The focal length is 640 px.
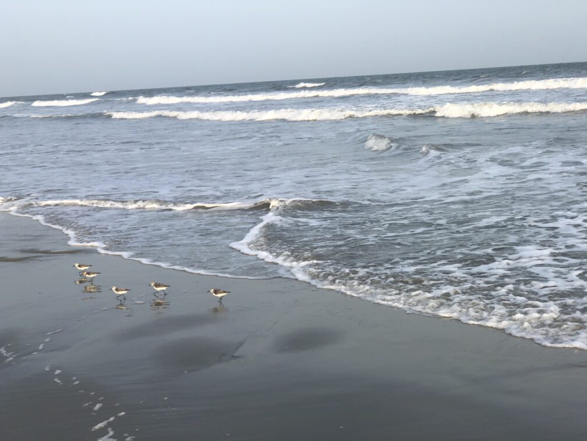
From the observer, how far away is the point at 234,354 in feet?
15.9

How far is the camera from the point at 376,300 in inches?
232

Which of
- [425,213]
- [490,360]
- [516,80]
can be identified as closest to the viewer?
[490,360]

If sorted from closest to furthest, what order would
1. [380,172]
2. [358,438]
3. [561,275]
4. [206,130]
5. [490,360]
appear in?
[358,438]
[490,360]
[561,275]
[380,172]
[206,130]

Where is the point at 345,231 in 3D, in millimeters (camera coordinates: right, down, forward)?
(690, 149, 8438)

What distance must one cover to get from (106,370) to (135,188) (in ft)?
29.8

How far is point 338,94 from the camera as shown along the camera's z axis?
51230mm

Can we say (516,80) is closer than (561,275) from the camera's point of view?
No

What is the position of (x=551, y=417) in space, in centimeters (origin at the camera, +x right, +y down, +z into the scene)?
(146, 111, 361)

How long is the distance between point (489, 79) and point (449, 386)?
51202mm

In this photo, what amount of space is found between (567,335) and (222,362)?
2.58 m

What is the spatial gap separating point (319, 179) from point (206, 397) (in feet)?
30.1

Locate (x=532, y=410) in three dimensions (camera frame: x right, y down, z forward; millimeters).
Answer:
(1391, 1103, 3707)

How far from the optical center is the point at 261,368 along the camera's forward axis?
4.55 metres

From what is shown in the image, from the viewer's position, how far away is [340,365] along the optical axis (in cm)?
452

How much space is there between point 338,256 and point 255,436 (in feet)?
12.7

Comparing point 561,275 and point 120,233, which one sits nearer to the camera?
point 561,275

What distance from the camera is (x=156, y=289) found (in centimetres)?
649

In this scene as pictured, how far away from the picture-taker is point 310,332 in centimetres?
522

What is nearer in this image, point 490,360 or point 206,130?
point 490,360

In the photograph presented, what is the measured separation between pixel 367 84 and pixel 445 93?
74.1 feet

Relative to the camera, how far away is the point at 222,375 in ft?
14.6

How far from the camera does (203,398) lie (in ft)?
13.4
